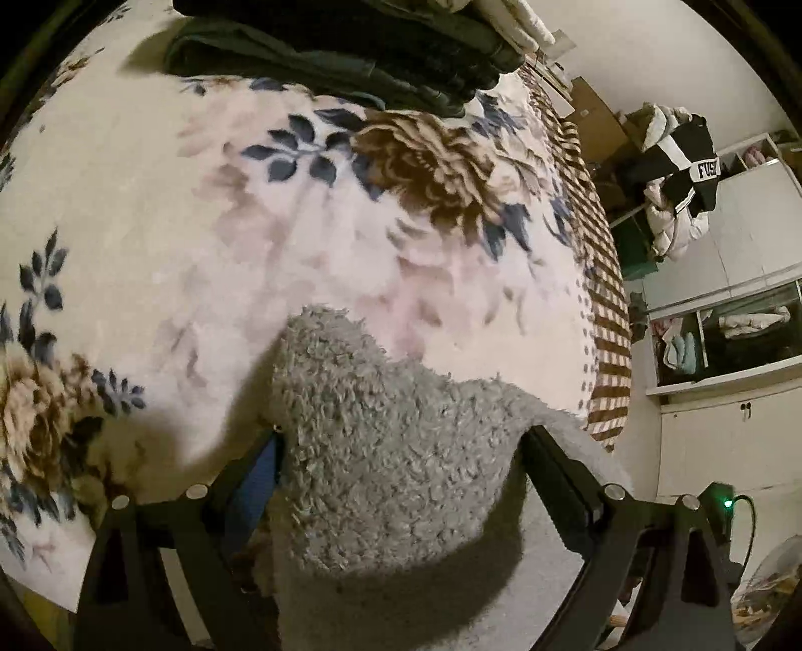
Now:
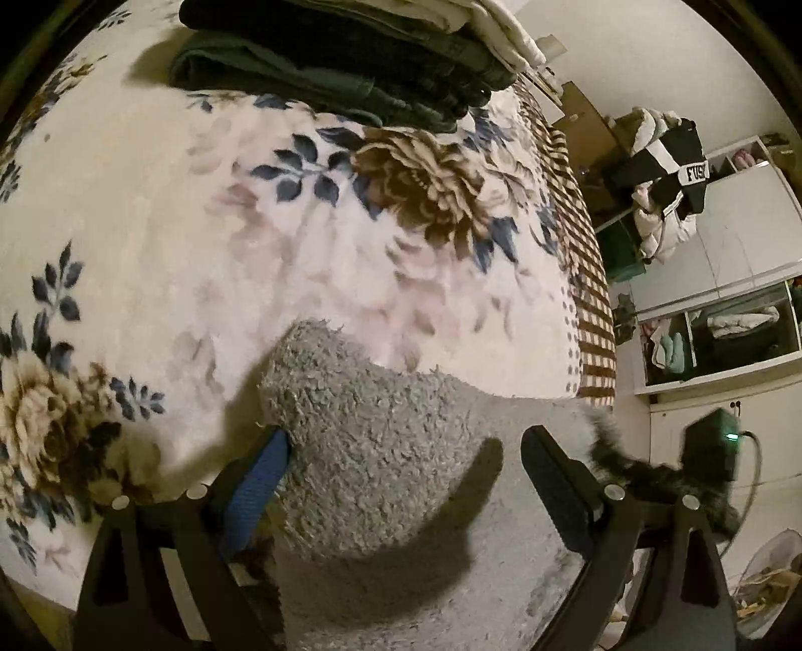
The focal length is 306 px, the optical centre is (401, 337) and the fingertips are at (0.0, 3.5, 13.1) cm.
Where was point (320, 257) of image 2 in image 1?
[315, 240]
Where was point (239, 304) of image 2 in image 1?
[226, 290]
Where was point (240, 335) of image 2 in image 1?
[227, 323]
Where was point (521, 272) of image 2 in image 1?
[534, 261]
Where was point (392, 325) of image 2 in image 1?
[394, 314]
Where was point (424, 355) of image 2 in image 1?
[429, 348]
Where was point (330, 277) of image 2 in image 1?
[325, 261]
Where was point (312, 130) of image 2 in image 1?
[309, 111]
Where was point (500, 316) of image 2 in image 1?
[513, 308]
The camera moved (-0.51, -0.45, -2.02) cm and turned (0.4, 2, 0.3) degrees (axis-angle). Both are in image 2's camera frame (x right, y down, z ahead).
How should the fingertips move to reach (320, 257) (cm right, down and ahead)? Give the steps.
In image 1: (315, 240)
Lens distortion: too large to triangulate
Depth ~ 19.2 cm
Right of the camera ~ -5.4 cm
Down from the camera ~ -5.3 cm
Offset = (right, down, depth) - fingertips = (-5.4, -5.3, 19.2) - (0.0, 3.5, 13.1) = (-5.4, -8.8, 6.1) cm
Between the fingers? no
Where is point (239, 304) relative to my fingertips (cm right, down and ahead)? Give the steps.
In image 1: (226, 290)
Lens distortion: too large to triangulate
Depth ~ 16.2 cm
Right of the camera ~ -9.6 cm
Down from the camera ~ -2.0 cm
Offset = (right, down, depth) - fingertips = (-9.6, -2.0, 16.2) - (0.0, 3.5, 13.1) = (-9.6, -5.5, 3.1) cm
Between the fingers? no
